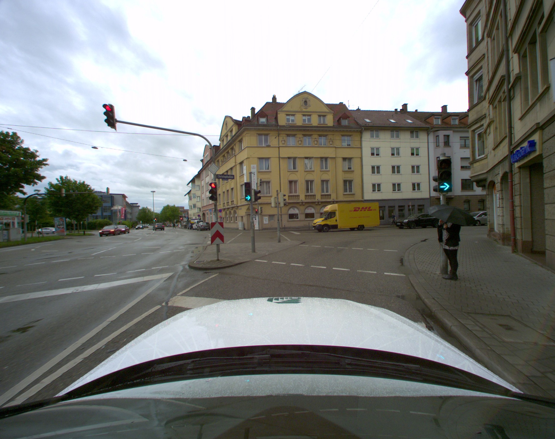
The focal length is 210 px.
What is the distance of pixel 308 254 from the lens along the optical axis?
8.59 m

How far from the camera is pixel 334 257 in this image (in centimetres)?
788

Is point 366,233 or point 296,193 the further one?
point 296,193

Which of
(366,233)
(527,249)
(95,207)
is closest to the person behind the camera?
(527,249)

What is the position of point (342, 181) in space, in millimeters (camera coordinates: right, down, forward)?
(8675, -5160, 29587)

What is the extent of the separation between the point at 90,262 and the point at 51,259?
9.54 feet

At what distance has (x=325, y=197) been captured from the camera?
2927 centimetres

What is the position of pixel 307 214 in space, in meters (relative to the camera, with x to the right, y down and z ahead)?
(4.59, -0.65, 36.04)

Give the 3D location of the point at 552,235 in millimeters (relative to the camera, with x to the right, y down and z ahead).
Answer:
(6514, 400, 4996)

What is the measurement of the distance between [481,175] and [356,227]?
10.5 m

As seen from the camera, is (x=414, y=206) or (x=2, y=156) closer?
(x=2, y=156)

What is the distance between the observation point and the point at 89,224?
61116mm

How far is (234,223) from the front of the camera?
33643mm

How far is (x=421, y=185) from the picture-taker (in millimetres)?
30978

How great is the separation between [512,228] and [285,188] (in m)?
22.7

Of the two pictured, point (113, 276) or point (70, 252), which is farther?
point (70, 252)

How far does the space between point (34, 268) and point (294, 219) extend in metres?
24.3

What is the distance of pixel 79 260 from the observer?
8370mm

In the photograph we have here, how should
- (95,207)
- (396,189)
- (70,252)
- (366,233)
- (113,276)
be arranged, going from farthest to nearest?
(95,207) > (396,189) > (366,233) > (70,252) > (113,276)

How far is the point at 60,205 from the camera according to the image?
35800 mm

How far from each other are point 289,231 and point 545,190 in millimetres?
20194

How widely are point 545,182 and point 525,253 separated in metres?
3.23

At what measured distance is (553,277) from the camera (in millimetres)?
4580
